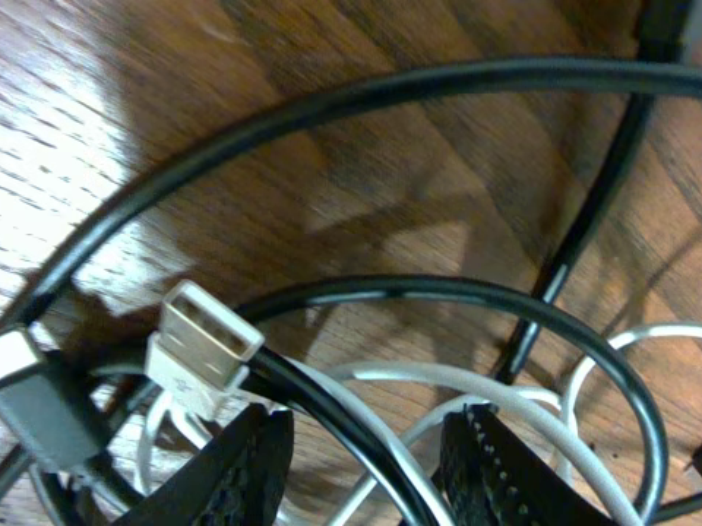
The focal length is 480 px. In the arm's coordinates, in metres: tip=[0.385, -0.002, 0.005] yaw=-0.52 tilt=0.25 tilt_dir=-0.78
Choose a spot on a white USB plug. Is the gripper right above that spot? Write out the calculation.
White USB plug: pixel (206, 342)
Spot straight below the gripper: (363, 431)
Gap right in the image ≈ -0.025 m
Gap up in the image ≈ 0.028 m
Image right, in the arm's axes = (cos(yaw), sin(yaw)) = (cos(-0.52), sin(-0.52)) = (0.868, -0.497)
Image up, in the arm's axes = (-sin(yaw), cos(yaw)) = (0.497, 0.868)
Move = gap right · image right + gap up · image up = -0.025 · (0.868, -0.497) + 0.028 · (0.497, 0.868) = (-0.008, 0.037) m
Goal = tip + move = (0.385, -0.002) + (-0.008, 0.037) = (0.377, 0.035) m
Length of the move = √((-0.008)² + 0.037²) = 0.038 m
Lined up (within 0.02 m)? 0.038 ≥ 0.02, so no
